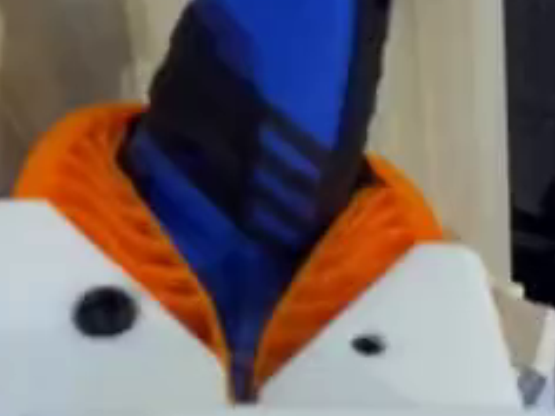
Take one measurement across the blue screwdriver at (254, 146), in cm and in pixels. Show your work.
True size ≈ 4.7 cm
Endpoints: (135, 124), (363, 168)
Size in the image = √((363 − 135)² + (168 − 124)²) = 232 px
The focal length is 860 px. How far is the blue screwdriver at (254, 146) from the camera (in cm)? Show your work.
Distance from the camera = focal length × true size ÷ size in the image = 860 × 4.7 ÷ 232 = 17.4 cm
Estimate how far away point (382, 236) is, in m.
0.160
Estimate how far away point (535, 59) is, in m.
3.064
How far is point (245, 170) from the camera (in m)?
0.170
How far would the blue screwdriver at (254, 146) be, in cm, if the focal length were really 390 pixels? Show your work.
Distance from the camera = focal length × true size ÷ size in the image = 390 × 4.7 ÷ 232 = 7.9 cm
